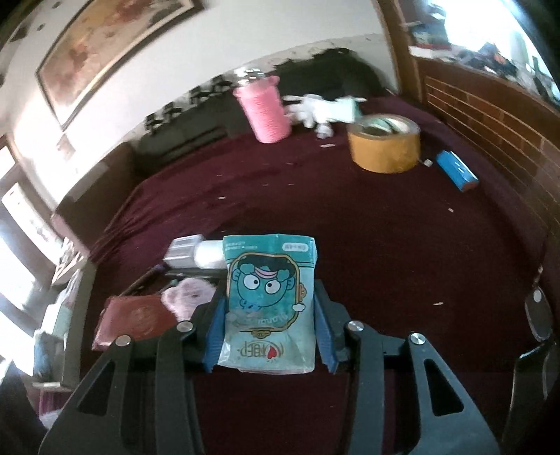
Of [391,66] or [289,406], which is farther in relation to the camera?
[391,66]

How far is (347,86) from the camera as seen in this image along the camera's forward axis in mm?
1082

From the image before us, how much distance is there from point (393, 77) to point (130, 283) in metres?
1.826

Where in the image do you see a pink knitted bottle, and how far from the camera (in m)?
[264,112], 0.406 m

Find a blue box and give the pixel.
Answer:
(456,171)

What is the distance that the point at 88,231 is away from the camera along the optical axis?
3.440ft

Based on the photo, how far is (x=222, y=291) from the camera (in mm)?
103

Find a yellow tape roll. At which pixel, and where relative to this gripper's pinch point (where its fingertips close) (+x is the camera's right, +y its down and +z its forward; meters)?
[384, 143], offset (0.149, -0.149, 0.107)

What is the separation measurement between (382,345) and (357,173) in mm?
267

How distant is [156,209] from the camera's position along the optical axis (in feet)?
1.501

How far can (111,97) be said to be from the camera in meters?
1.210

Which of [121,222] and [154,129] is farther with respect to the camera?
[154,129]

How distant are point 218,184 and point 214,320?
1.183ft

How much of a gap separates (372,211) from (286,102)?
348mm

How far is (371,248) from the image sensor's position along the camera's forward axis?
7.75 inches

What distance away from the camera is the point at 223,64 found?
116.7 cm

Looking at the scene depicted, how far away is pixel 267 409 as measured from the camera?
4.95 inches

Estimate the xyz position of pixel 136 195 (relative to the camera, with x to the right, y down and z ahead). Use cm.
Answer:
(-43.5, -11.3, 60.7)

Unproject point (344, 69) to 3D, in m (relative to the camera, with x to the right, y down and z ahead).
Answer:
(0.478, -1.011, 1.023)

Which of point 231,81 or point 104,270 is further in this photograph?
point 231,81
